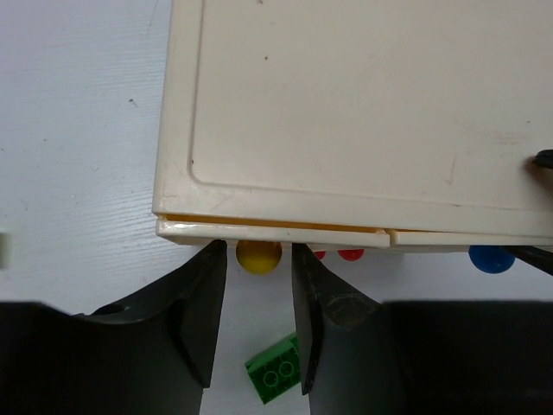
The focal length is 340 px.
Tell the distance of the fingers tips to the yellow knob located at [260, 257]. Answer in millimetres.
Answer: 10
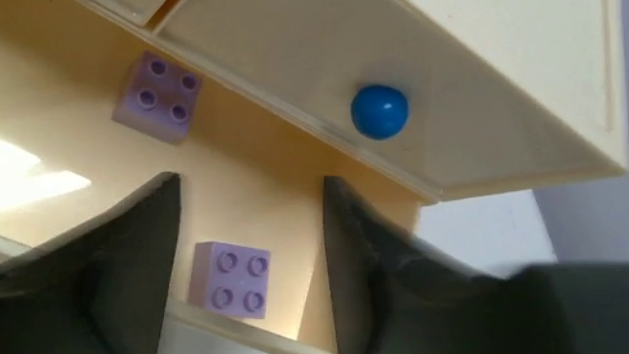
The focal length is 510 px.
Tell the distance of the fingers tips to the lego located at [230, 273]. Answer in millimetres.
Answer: 96
